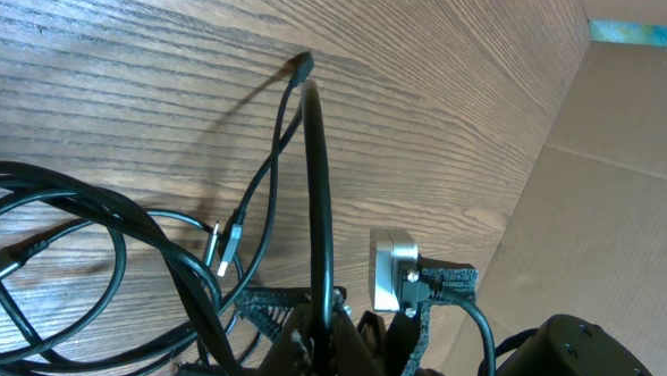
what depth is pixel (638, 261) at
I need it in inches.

It's about 25.3 in away.

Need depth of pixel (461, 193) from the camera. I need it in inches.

Roughly 22.0 in.

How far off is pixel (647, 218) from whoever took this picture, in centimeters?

That's 64.0 cm.

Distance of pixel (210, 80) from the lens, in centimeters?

Looks like 22.9 cm.

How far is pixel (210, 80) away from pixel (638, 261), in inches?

Straight line: 29.9 in.

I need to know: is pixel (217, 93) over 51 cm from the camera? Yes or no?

No.

